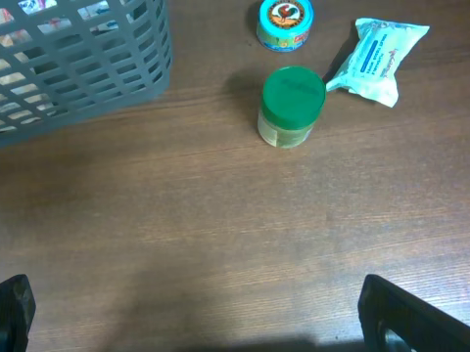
In the picture from the camera on the wrist, what's the up/down difference between the small round tin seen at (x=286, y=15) and the gripper's direction line?
(1) 9.1 cm up
(2) 9.1 cm down
Answer: 1
how do i move the hand so it points straight at the green-lidded jar, left/right and up/down
(1) 9.9 cm left, 0.8 cm up
(2) 9.9 cm right, 0.8 cm up
Answer: 2
To center the gripper on the small round tin, go left or right?
(1) right
(2) left
Answer: 1
Going 75 cm along the direction the fingers point: short of the small round tin still?
(1) Yes
(2) No
Answer: 2
